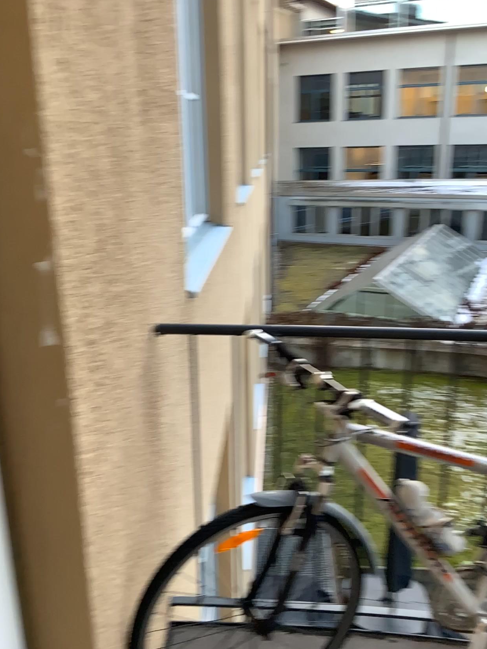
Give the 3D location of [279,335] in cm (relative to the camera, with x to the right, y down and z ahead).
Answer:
(11, 3, 185)

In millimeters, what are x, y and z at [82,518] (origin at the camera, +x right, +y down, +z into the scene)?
(-316, 380, 1225)

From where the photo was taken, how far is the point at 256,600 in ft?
5.81

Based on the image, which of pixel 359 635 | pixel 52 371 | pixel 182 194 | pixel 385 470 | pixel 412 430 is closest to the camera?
pixel 52 371

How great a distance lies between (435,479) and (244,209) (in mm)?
2928

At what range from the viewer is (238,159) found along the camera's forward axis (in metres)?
4.44

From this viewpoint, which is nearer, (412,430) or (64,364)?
(64,364)

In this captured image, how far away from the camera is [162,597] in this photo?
1.66 meters

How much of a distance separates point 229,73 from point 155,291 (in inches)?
111

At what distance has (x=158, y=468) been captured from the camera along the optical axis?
75.8 inches

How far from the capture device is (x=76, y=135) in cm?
114

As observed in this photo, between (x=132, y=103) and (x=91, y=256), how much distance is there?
506 mm

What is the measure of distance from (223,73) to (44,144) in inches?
134

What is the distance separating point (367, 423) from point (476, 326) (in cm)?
53

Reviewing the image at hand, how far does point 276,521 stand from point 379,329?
0.62 meters

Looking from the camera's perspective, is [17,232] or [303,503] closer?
[17,232]

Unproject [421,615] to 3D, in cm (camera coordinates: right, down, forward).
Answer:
(55, 91, 199)

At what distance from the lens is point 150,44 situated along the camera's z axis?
66.7 inches

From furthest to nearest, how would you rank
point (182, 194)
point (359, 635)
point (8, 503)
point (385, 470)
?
point (182, 194)
point (359, 635)
point (385, 470)
point (8, 503)

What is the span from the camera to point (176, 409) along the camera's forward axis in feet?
7.28

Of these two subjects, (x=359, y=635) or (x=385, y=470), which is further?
(x=359, y=635)

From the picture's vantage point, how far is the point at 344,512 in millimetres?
1727

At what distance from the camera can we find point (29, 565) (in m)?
1.26
